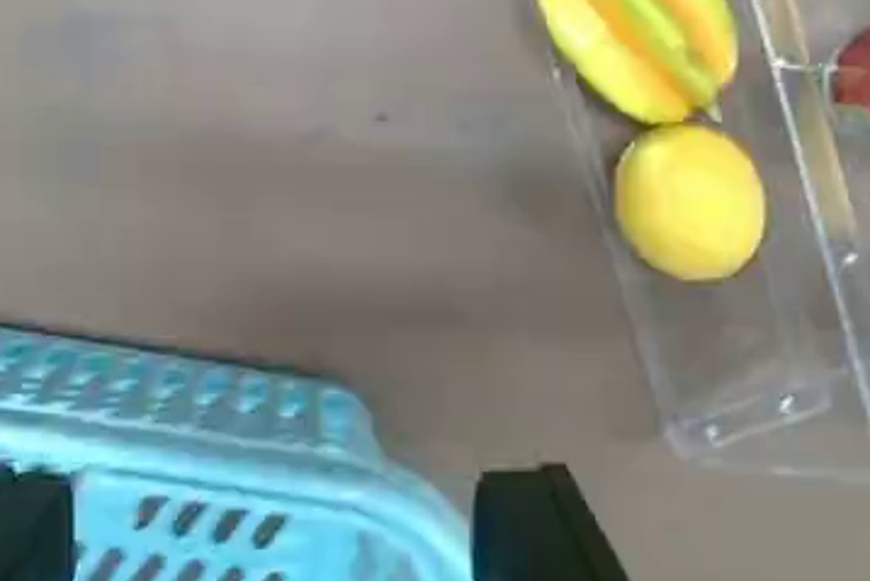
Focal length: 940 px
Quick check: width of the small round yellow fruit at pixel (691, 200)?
6.8 centimeters, roughly.

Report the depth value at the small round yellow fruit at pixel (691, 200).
41.6 centimeters or so.

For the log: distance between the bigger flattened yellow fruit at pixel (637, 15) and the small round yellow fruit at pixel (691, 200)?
Roughly 8.5 centimeters.

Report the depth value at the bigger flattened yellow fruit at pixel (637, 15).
Looks like 40.2 centimeters.

